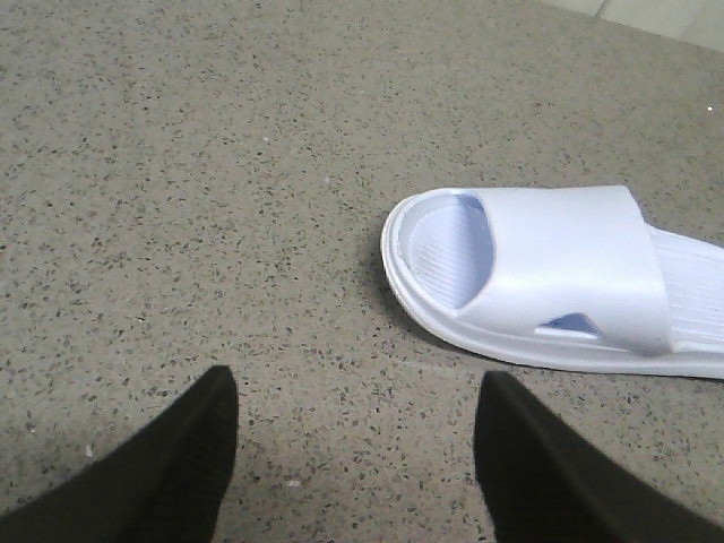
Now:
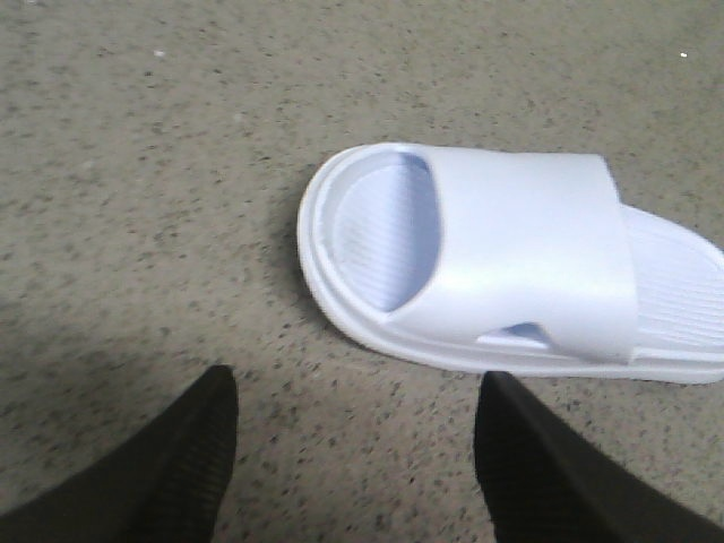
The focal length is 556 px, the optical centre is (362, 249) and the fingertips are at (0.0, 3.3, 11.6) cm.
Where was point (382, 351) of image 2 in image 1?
[458, 344]
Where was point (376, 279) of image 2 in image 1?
[445, 287]
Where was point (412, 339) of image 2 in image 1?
[481, 332]
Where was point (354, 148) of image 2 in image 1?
[419, 194]
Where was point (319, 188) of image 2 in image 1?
[394, 220]
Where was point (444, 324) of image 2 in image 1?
[504, 315]
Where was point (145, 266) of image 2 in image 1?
[270, 285]
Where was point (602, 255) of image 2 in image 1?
[631, 257]
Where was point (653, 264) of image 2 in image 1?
[694, 279]
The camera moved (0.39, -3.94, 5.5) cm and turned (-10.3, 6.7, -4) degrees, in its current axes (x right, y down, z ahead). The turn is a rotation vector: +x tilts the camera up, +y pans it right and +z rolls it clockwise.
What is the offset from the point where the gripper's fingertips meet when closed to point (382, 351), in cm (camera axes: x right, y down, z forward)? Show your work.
Same point in image 1: (458, 344)
Lens distortion: small
Without the rotation = (458, 344) rotated by (10.3, -6.7, 4) degrees = (388, 247)
Parallax in y = 247 - 351 = -104 px
Pixels from centre = 247 - 249 = -2 px
Depth = (focal length * move down - pixels from centre * move ahead) / parallax = (556 * (-3.94) - (-2) * 5.5) / (-104) = (-2190.64 - (-11)) / (-104) = -2179.64 / (-104) = 21.0 cm
Right of the camera = (x - centre x) * depth / focal length = (382 - 362) * 21.0 / 556 = 0.8 cm
Down from the camera = (y - centre y) * depth / focal length = (351 - 249) * 21.0 / 556 = 3.9 cm
From the fingertips = (right, down, depth) - fingertips = (0.8, 3.9, 21.0) - (0.0, 3.3, 11.6) = (0.8, 0.6, 9.4) cm
If I closed now, would that point be between the fingertips? no
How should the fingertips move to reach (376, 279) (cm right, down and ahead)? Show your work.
Same point in image 1: (445, 287)
Lens distortion: small
Without the rotation = (445, 287) rotated by (10.3, -6.7, 4) degrees = (380, 190)
Parallax in y = 190 - 279 = -89 px
Pixels from centre = 190 - 249 = -59 px
Depth = (focal length * move down - pixels from centre * move ahead) / parallax = (556 * (-3.94) - (-59) * 5.5) / (-89) = (-2190.64 - (-324.5)) / (-89) = -1866.14 / (-89) = 21.0 cm
Right of the camera = (x - centre x) * depth / focal length = (376 - 362) * 21.0 / 556 = 0.5 cm
Down from the camera = (y - centre y) * depth / focal length = (279 - 249) * 21.0 / 556 = 1.1 cm
From the fingertips = (right, down, depth) - fingertips = (0.5, 1.1, 21.0) - (0.0, 3.3, 11.6) = (0.5, -2.2, 9.4) cm
If I closed now, would that point be between the fingertips? no
